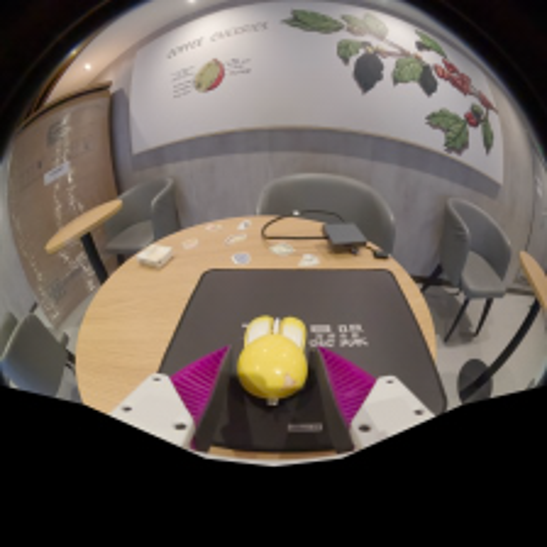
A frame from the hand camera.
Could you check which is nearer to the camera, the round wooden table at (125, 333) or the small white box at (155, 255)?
round wooden table
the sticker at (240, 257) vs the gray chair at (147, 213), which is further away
gray chair
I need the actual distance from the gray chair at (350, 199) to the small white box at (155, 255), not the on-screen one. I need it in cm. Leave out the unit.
96.3
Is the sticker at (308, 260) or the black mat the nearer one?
black mat
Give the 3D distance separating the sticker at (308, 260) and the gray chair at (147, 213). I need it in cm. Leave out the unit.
179.4
